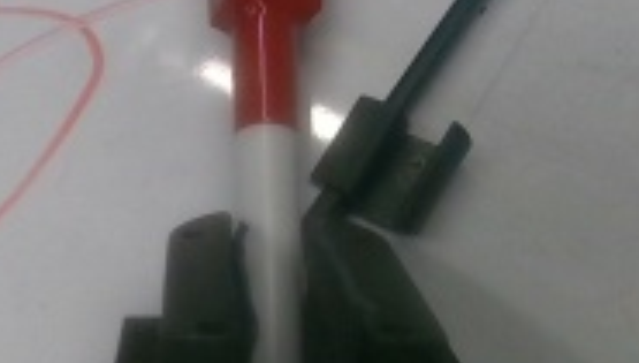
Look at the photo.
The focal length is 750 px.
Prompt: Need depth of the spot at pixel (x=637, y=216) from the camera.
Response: 12 cm from the camera.

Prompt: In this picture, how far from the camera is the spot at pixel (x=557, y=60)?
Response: Around 13 cm.

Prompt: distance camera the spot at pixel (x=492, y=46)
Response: Depth: 13 cm.

